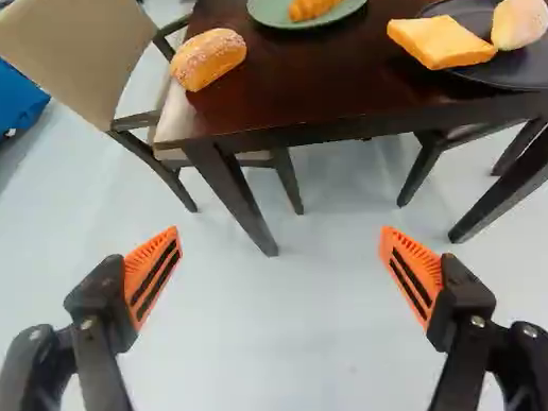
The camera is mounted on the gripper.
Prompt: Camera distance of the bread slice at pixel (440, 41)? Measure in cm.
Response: 35.0 cm

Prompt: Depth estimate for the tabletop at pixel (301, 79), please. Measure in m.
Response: 0.407 m

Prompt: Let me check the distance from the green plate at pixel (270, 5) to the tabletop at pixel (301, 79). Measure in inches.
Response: 9.7 in

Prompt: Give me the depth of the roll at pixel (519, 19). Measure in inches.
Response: 12.7 in

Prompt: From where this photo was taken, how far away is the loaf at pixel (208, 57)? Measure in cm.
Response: 40.4 cm

